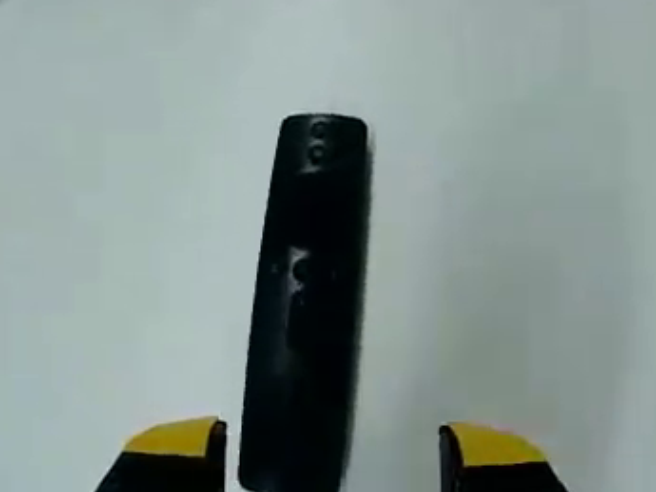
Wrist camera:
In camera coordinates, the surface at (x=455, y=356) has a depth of 15 cm.
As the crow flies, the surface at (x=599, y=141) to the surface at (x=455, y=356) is 14 cm.
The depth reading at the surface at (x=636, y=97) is 18 cm.
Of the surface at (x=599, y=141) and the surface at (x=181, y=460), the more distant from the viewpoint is the surface at (x=599, y=141).
